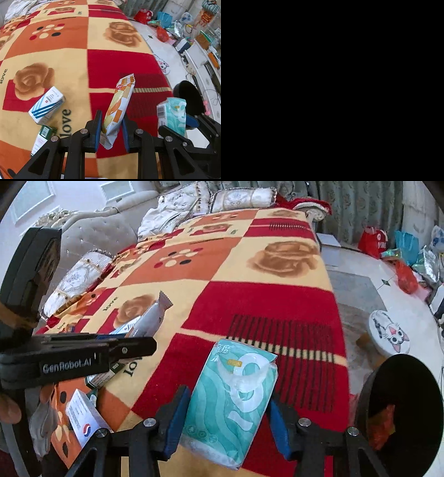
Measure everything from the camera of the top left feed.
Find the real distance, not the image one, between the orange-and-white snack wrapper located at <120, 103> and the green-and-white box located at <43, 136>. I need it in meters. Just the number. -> 0.14
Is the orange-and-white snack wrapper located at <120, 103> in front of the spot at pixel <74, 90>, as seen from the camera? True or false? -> True.
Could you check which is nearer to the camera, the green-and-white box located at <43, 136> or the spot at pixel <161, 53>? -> green-and-white box located at <43, 136>
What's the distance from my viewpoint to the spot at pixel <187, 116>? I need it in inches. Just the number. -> 5
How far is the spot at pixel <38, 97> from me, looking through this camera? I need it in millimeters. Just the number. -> 165
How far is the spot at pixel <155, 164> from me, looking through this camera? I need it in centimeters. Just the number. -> 4
